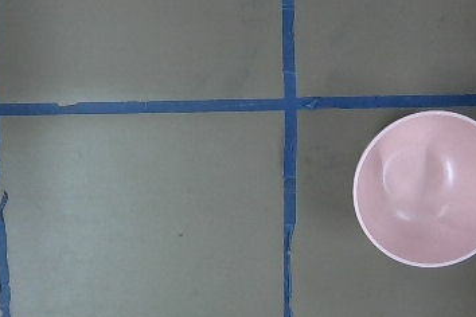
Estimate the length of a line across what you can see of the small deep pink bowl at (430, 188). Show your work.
Actual span ≈ 12.2 cm
Opposite edges: (432, 110), (432, 266)
Apparent span = 266 - 110 = 156 px
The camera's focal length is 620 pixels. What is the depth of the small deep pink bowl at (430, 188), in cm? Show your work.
Distance = focal length * actual span / apparent span = 620 * 12.2 / 156 = 48.5 cm
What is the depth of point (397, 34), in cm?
50.7
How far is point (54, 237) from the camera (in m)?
0.527
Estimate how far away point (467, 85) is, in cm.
51.4
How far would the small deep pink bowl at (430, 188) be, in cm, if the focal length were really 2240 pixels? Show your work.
Distance = focal length * actual span / apparent span = 2240 * 12.2 / 156 = 175.2 cm
